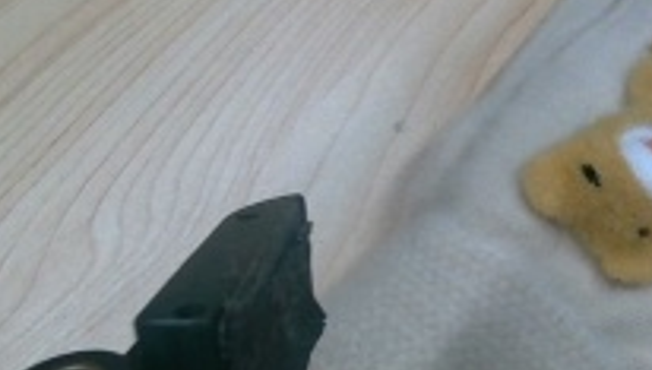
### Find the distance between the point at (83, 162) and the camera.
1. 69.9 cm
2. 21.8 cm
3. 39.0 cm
2. 21.8 cm

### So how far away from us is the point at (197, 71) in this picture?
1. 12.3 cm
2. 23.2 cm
2. 23.2 cm

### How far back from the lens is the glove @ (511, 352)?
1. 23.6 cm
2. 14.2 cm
2. 14.2 cm

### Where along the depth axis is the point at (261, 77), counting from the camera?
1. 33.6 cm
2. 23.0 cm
2. 23.0 cm

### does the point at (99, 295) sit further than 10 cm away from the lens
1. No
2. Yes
2. Yes

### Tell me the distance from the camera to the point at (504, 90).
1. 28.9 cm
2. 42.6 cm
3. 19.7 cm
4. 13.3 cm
3. 19.7 cm

